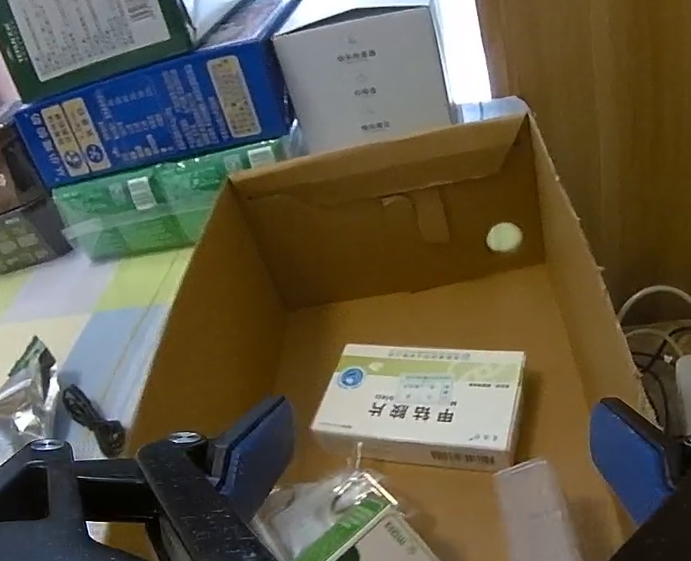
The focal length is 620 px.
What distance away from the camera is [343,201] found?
0.421 meters

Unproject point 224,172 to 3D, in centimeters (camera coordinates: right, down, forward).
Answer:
(-10.9, -9.5, 54.4)

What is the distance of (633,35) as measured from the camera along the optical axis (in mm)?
607

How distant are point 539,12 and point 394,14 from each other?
240mm

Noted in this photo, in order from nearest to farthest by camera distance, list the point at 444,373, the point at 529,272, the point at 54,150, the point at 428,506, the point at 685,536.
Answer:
1. the point at 685,536
2. the point at 428,506
3. the point at 444,373
4. the point at 529,272
5. the point at 54,150

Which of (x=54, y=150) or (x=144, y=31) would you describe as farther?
(x=54, y=150)

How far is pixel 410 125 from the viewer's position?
0.517 m

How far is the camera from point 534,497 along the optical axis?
26.3 centimetres

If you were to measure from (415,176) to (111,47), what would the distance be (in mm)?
293

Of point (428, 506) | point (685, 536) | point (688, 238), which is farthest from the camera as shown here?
point (688, 238)

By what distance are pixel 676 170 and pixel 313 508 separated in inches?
25.69

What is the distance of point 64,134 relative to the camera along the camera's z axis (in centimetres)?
55.0

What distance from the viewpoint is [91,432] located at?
1.498ft

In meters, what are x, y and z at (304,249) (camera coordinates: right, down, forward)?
(-0.030, -0.022, 0.452)

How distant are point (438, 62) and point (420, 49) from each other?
19 mm

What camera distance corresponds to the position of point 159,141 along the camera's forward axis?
540mm

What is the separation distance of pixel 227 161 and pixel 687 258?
0.654 m

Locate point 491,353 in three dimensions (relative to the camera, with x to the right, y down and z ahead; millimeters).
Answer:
(88, 45, 371)

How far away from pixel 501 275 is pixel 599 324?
19.2 centimetres

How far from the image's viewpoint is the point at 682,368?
65.8 cm

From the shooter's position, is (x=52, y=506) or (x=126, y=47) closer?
(x=52, y=506)

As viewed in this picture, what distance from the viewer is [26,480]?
0.083 meters

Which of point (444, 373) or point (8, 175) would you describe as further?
point (8, 175)
